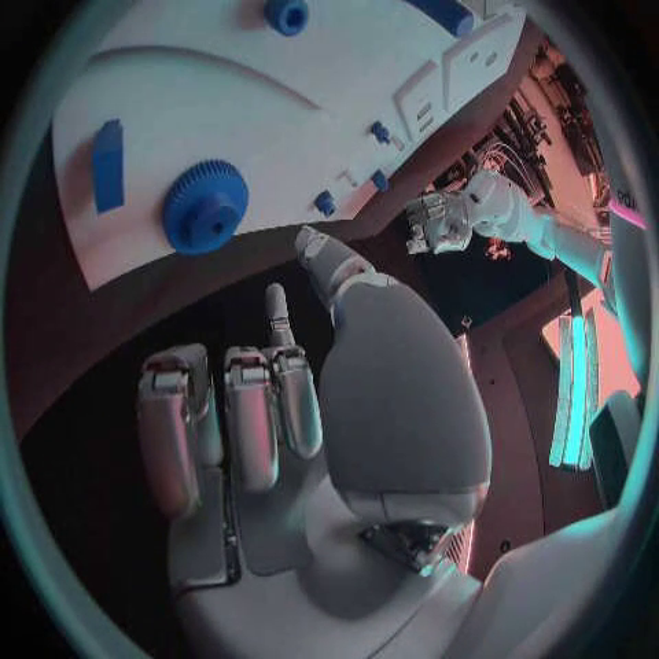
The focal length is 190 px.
Prompt: How much distance separates the camera from the spot at (321, 197)? Roughly is fine.
Response: 8 inches

Prompt: I need to know: is the spot at (273, 258) over 4 inches from the camera?
Response: yes

Prompt: What distance separates the spot at (475, 363) from the camera? Roughly is fine.
Response: 70 inches

